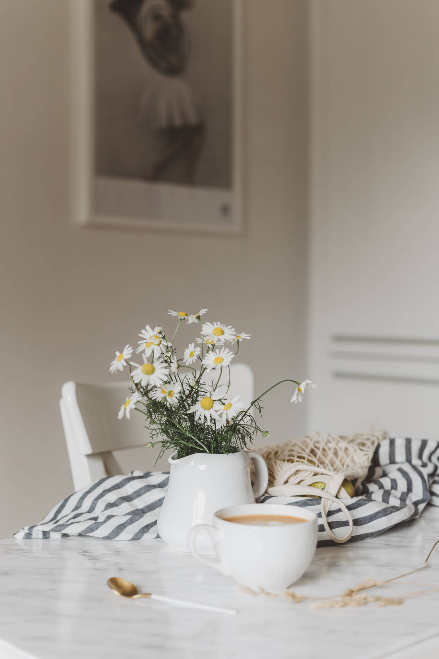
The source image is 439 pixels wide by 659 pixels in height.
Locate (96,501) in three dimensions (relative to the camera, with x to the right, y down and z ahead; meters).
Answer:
(-0.16, 0.22, 0.89)

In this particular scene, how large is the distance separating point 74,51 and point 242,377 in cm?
105

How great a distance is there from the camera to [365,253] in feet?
7.55

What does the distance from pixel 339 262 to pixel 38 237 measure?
1.07 meters

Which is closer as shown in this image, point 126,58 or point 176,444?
point 176,444

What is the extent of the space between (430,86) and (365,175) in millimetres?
340

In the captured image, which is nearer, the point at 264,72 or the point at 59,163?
the point at 59,163

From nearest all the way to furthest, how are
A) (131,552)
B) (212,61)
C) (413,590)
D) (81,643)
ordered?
1. (81,643)
2. (413,590)
3. (131,552)
4. (212,61)

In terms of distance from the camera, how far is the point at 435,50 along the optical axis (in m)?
2.07

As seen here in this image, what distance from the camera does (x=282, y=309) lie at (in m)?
2.37

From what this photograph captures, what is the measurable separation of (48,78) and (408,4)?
3.78ft

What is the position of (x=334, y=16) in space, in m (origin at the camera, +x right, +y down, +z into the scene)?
(0.40, -1.08, 2.37)

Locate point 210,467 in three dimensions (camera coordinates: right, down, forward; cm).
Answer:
(-1, 15, 72)

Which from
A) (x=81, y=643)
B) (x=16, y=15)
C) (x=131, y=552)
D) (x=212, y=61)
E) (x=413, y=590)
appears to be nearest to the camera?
(x=81, y=643)

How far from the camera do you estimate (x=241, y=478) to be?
739 millimetres

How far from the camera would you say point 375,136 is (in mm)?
2268

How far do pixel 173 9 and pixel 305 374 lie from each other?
127 cm

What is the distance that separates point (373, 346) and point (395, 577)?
1.66 m

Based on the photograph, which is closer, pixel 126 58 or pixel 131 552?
pixel 131 552

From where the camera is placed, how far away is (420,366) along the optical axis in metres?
2.15

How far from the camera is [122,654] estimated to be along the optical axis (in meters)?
0.51

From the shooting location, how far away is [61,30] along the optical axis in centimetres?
180

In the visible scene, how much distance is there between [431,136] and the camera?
2.12m
